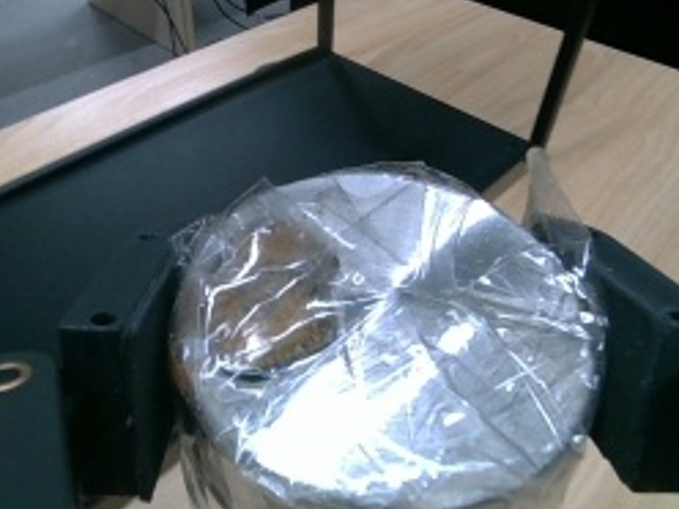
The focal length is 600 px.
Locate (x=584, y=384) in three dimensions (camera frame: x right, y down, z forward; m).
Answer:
(0.030, 0.016, 0.076)

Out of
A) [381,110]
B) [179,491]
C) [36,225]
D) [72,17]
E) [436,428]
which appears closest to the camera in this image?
[436,428]

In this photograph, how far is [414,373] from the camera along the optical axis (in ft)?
0.243

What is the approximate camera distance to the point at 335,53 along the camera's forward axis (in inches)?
21.81

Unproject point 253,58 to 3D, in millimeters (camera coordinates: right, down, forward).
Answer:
(-81, -183, 544)

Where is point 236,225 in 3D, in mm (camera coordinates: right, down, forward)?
(-15, -4, 87)

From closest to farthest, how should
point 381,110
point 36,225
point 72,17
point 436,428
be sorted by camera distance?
point 436,428
point 36,225
point 381,110
point 72,17

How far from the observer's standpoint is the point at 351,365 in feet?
0.245

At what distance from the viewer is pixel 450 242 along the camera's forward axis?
87 mm

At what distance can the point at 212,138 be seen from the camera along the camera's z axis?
43.9 cm

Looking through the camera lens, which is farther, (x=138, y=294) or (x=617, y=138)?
(x=617, y=138)

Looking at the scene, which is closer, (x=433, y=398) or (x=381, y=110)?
(x=433, y=398)

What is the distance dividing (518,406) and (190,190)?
347 millimetres

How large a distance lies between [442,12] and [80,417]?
0.684 meters

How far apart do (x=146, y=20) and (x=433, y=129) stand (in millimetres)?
1737

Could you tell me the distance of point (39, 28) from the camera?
1.981 metres

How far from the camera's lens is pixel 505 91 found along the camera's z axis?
1.778 feet

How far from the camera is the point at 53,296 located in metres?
0.318

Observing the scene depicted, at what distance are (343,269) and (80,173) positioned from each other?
0.365 m

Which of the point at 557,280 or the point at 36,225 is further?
the point at 36,225

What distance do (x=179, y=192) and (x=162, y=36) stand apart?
1.701 m

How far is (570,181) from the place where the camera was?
449mm

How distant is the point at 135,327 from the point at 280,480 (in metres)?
0.025
